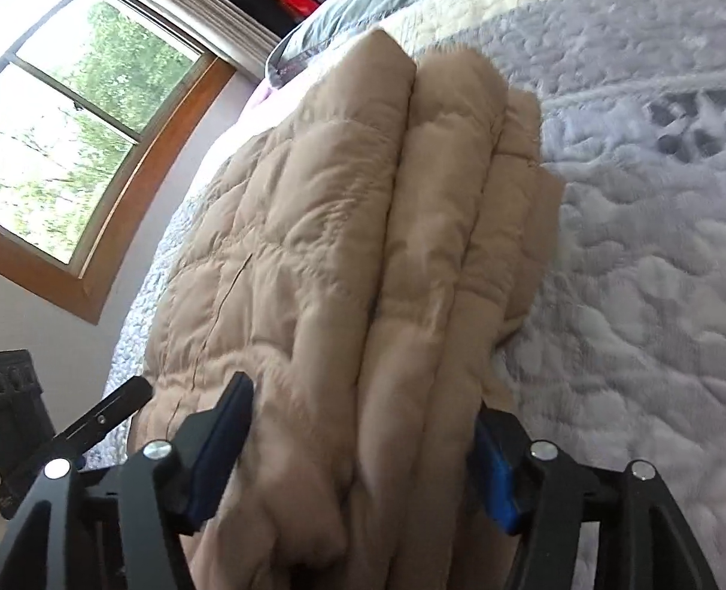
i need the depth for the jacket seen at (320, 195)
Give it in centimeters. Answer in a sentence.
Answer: Seen from the camera, the jacket seen at (320, 195) lies at a depth of 10.8 cm.
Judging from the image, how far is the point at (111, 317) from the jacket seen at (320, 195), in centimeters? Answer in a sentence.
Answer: A string stretched from the point at (111, 317) to the jacket seen at (320, 195) would measure 148.8 cm.
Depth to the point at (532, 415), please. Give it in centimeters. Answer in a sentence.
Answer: The point at (532, 415) appears at a camera distance of 13.0 cm.
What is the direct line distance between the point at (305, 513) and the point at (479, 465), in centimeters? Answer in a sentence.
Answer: A string stretched from the point at (305, 513) to the point at (479, 465) would measure 4.7 cm.
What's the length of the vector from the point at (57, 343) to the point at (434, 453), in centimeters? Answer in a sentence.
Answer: The direct distance between the point at (57, 343) and the point at (434, 453) works out to 155.2 cm.
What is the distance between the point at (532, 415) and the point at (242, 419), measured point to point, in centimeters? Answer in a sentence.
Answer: From the point at (532, 415) to the point at (242, 419) it is 10.8 cm.
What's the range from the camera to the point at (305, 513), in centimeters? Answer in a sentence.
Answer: The point at (305, 513) has a depth from the camera of 7.9 cm.
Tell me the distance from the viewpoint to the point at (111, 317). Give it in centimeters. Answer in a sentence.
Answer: The camera sees the point at (111, 317) at a depth of 121.1 cm.
